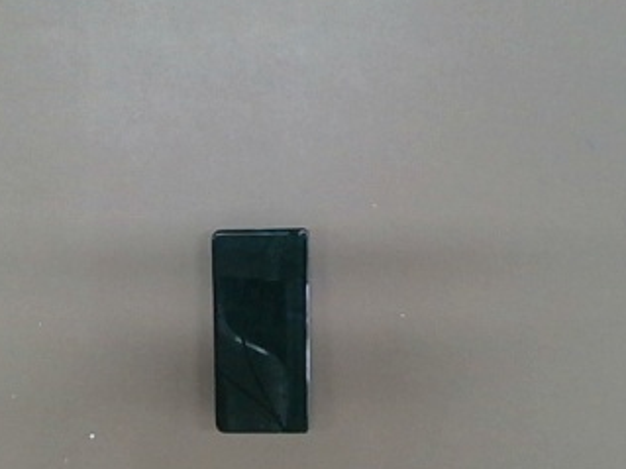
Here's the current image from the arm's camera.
Range to the point at x=536, y=426? (in millimetres) No need to be exact.
608

Please estimate how far the point at x=32, y=108 lies from the point at x=34, y=220. (in millimetres) No need to be exact.
83

Could you check if the point at x=426, y=263 is closer to the camera than 1000 millimeters?
Yes.

Find the distance between the point at x=32, y=108 and the camera. (in millimetres) No need to be exact.
541

Tell me if the point at x=599, y=428 is beyond 300 millimeters from the camera.
Yes.

What's the depth of the point at x=260, y=38 in this frame? (in millimetres) No need to be exact.
547

How far into the scene is the point at x=585, y=261, counting from the camera? (in millimetres) No need to be exact.
591

what depth is the point at x=34, y=220 at
(in millimetres) No need to be exact.
553

